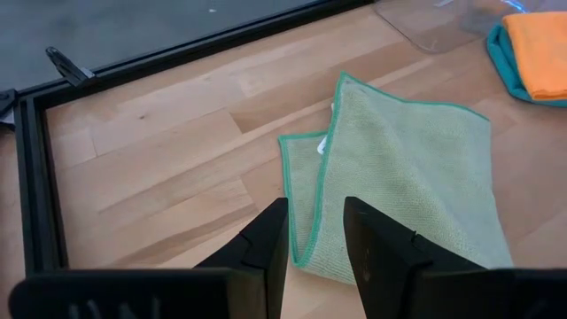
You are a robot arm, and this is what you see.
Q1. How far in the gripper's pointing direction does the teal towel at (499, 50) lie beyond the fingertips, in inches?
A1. The teal towel at (499, 50) is 12.7 inches ahead.

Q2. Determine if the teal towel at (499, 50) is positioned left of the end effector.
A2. no

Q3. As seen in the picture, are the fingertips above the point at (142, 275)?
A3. Yes.

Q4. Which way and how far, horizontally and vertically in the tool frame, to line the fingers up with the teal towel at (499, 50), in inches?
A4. The gripper should go 11.1 inches to the right and 2.6 inches up.

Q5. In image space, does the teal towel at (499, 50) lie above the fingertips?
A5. Yes.

